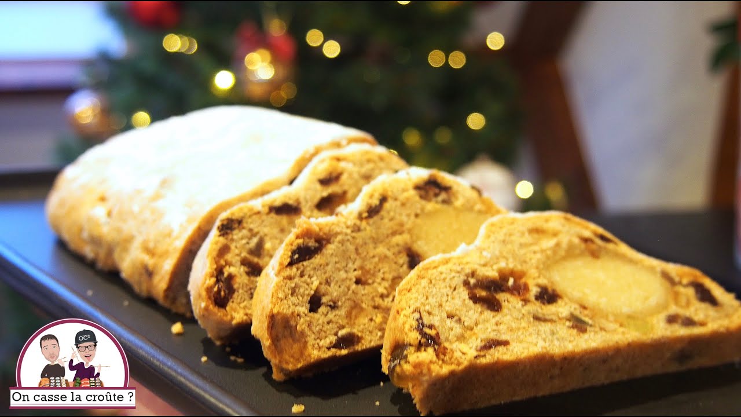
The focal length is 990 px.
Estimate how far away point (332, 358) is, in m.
0.344
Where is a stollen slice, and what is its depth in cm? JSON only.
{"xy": [356, 268], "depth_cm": 36.3}
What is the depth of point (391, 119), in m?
0.875
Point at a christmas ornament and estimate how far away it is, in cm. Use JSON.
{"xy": [492, 181], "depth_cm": 82.9}
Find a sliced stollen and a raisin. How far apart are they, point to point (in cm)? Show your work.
Sliced stollen: at (179, 189), depth ~ 42.5 cm
Raisin: at (495, 287), depth ~ 35.5 cm
Offset in the image plane ~ 13.3 cm
Depth offset = 42.5 - 35.5 = 7.0 cm
Straight-line distance = sqrt(offset in the image plane**2 + depth offset**2) = sqrt(13.3**2 + 7.0**2) = 15.0 cm
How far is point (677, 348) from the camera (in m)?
0.361
